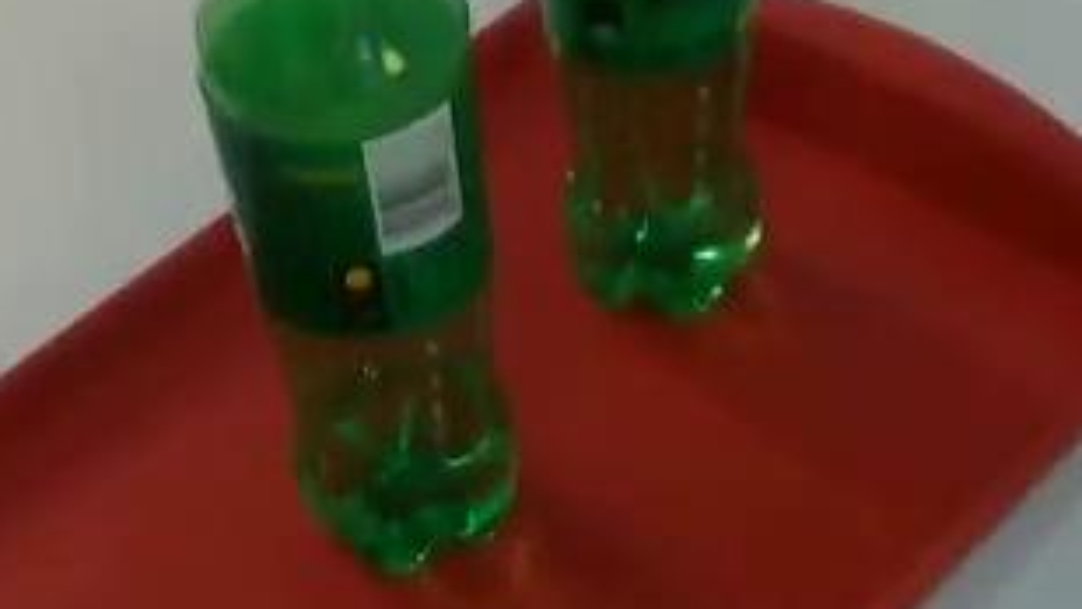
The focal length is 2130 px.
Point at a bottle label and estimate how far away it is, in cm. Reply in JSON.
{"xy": [362, 232], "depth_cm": 49.1}
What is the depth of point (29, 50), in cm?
75.4
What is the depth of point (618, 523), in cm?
59.6
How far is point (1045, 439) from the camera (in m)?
0.593
